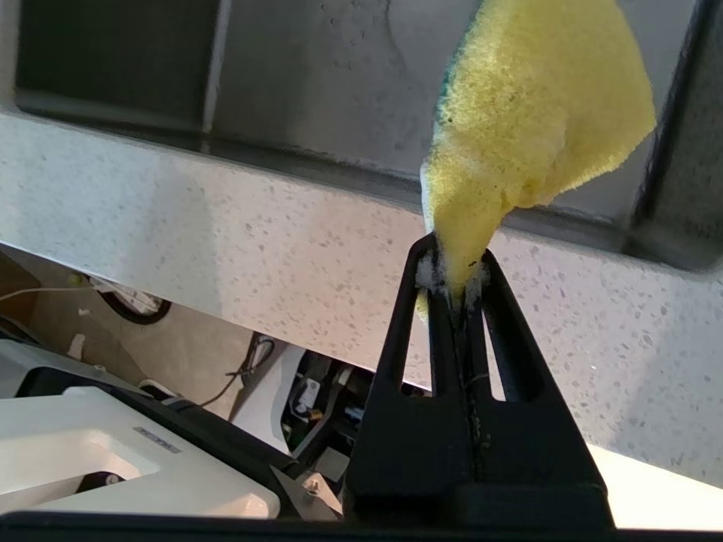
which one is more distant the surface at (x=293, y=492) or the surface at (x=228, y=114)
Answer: the surface at (x=228, y=114)
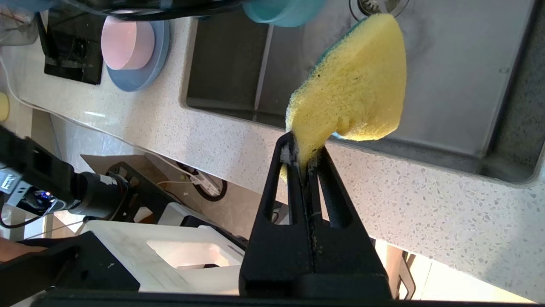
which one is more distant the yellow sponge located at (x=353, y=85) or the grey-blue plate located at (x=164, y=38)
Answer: the grey-blue plate
